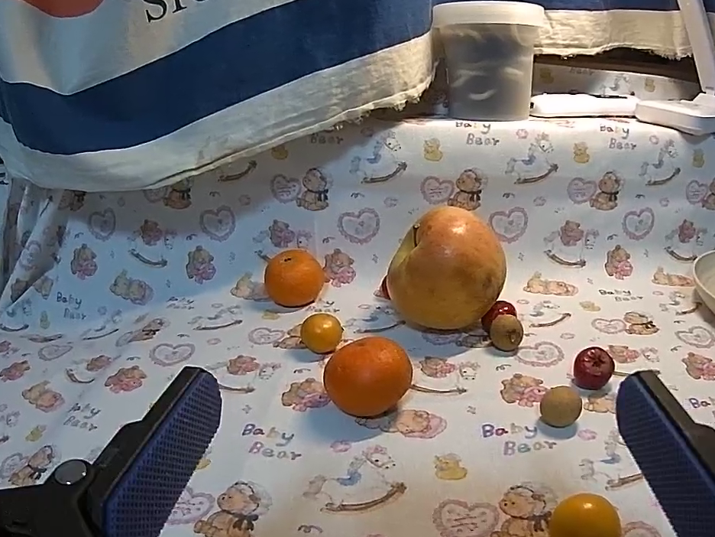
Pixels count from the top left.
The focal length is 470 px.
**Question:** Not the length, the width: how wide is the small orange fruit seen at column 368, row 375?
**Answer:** 1.9 inches.

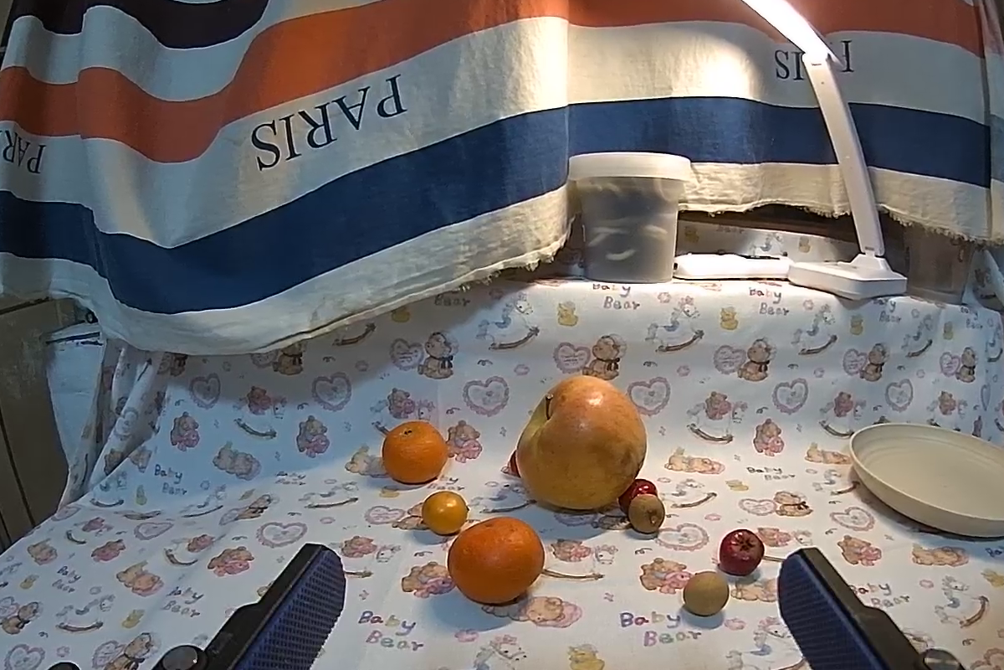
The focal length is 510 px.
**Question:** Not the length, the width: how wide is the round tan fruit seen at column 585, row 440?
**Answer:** 3.1 inches.

